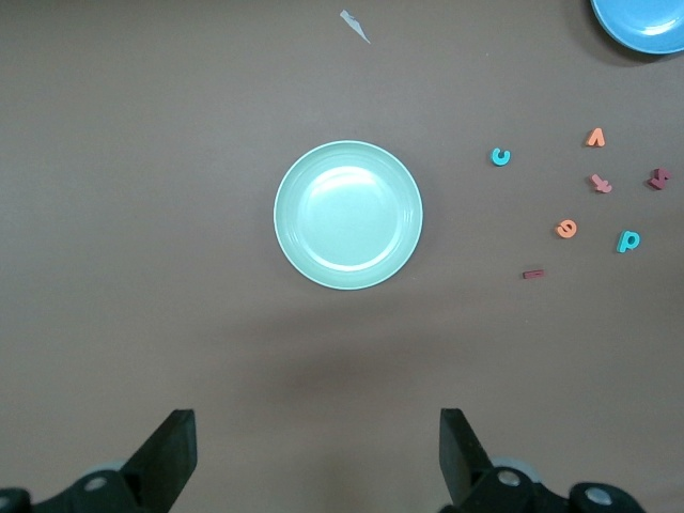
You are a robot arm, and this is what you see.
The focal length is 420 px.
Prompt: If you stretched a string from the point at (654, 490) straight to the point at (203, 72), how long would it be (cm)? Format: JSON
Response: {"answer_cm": 90.3}

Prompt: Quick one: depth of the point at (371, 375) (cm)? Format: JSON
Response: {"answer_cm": 60.3}

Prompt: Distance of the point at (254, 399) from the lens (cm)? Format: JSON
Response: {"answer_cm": 60.4}

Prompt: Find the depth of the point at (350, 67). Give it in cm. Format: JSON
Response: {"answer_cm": 55.1}

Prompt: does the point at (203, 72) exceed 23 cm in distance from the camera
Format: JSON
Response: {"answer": true}

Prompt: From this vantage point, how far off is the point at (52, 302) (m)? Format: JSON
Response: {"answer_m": 0.581}

